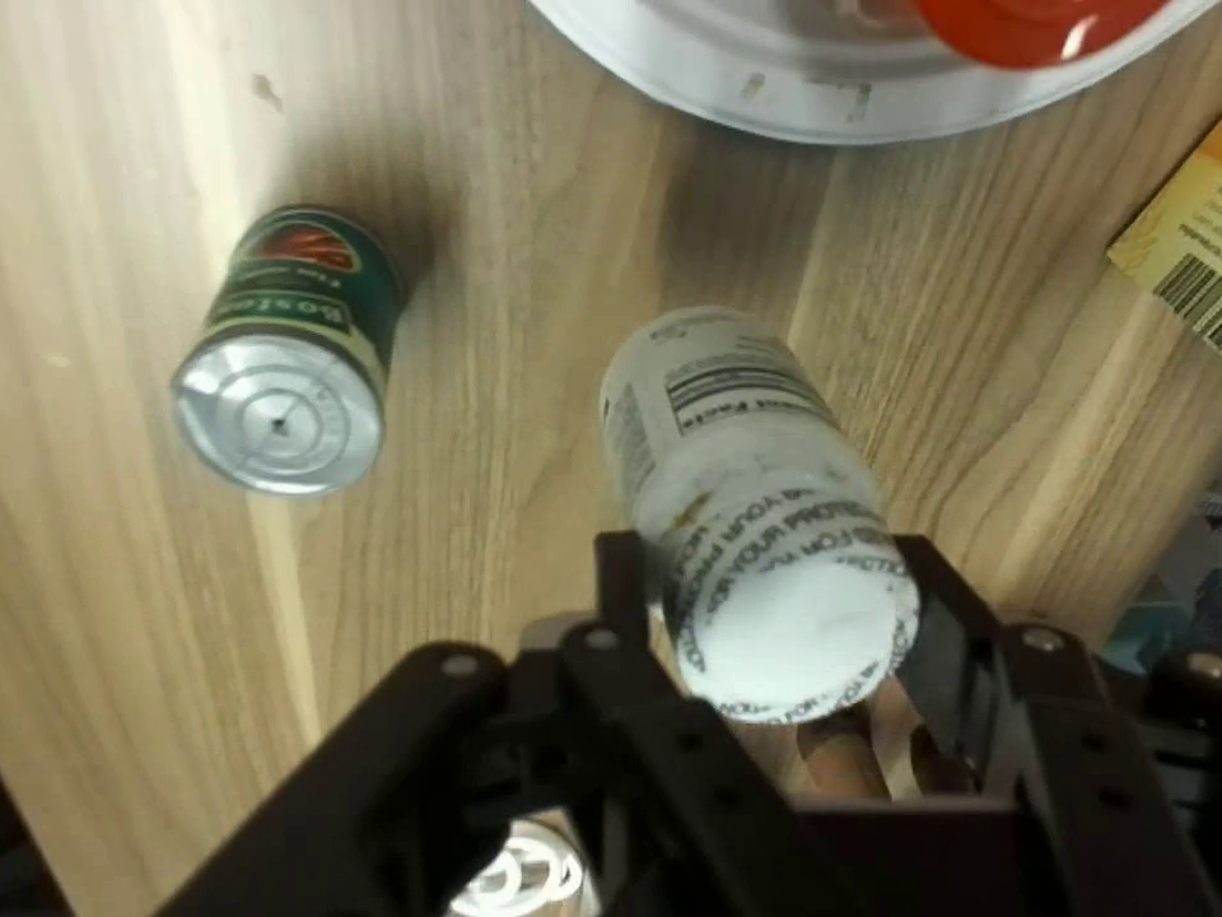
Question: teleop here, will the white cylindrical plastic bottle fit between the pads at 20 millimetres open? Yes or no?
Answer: no

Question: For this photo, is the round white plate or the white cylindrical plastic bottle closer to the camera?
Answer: the white cylindrical plastic bottle

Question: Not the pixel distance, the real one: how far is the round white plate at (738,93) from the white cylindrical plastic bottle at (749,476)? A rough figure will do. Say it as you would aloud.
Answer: one hundred five millimetres

